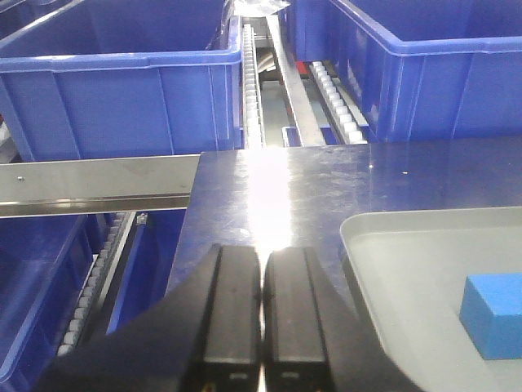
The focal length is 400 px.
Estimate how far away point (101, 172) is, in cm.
60.7
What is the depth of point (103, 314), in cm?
108.5
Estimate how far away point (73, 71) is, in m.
0.514
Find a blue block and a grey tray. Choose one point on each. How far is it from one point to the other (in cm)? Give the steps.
Blue block: at (492, 301), depth ≈ 21.6 cm
Grey tray: at (412, 259), depth ≈ 34.2 cm
Offset in the image plane ≈ 0.7 cm
Depth offset = 34.2 − 21.6 = 12.6 cm
Distance = √(offset in the image plane² + depth offset²) = √(0.7² + 12.6²) = 12.6 cm
